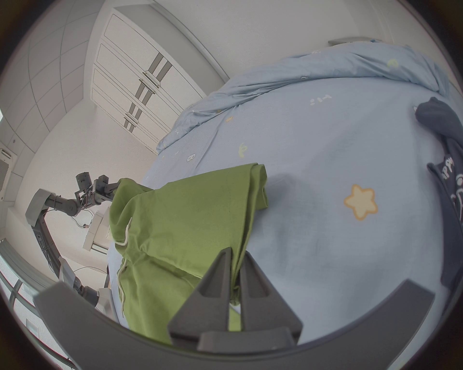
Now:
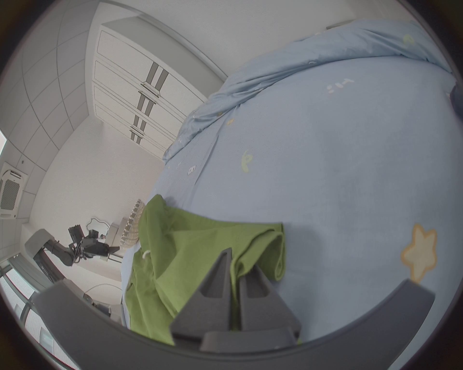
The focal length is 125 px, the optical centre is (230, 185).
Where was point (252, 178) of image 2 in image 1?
[247, 161]
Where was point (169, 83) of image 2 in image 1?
[171, 75]
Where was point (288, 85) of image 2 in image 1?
[281, 94]
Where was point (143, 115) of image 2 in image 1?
[140, 104]
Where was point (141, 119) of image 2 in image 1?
[138, 108]
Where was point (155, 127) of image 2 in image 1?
[151, 116]
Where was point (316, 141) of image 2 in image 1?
[294, 138]
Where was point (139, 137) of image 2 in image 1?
[133, 125]
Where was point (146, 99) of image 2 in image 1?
[145, 88]
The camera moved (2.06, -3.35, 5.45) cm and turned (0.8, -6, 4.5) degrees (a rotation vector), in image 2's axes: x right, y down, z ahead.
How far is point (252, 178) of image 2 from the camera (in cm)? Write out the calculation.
Same point in image 1: (247, 161)
Lens distortion: small
With the camera's turn undone = (247, 161) rotated by (-0.8, 6, -4.5) degrees = (259, 161)
Parallax in y = 161 - 178 = -17 px
Pixels from centre = 161 - 185 = -24 px
Depth = (focal length * move down - pixels from centre * move ahead) / parallax = (125 * (-3.35) - (-24) * 5.45) / (-17) = (-418.75 - (-130.8)) / (-17) = -287.95 / (-17) = 16.9 cm
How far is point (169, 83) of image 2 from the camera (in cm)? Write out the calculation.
Same point in image 1: (171, 75)
Lens distortion: too large to triangulate
Estimated depth ≈ 83.6 cm
